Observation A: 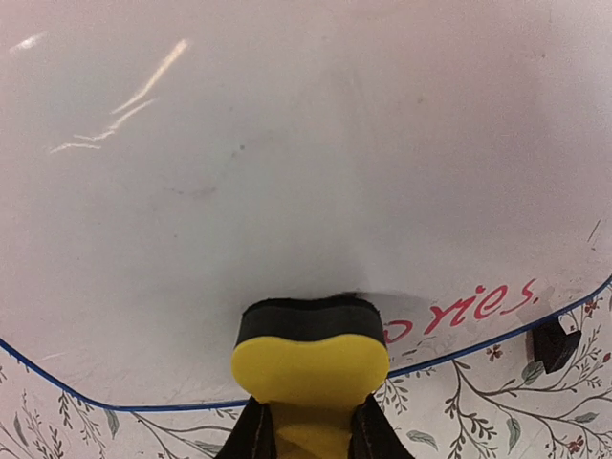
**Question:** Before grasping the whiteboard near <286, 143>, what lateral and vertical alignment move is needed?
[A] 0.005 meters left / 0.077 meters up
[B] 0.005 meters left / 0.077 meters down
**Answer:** A

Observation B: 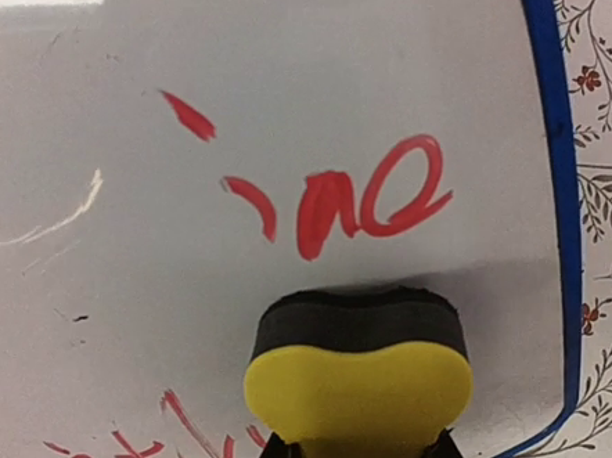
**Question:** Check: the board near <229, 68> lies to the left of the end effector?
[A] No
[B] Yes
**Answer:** B

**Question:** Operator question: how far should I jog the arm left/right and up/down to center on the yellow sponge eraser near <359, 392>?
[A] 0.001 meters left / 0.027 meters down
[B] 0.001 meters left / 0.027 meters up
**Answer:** B

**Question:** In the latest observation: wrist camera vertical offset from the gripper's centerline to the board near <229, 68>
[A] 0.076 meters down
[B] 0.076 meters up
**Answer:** B

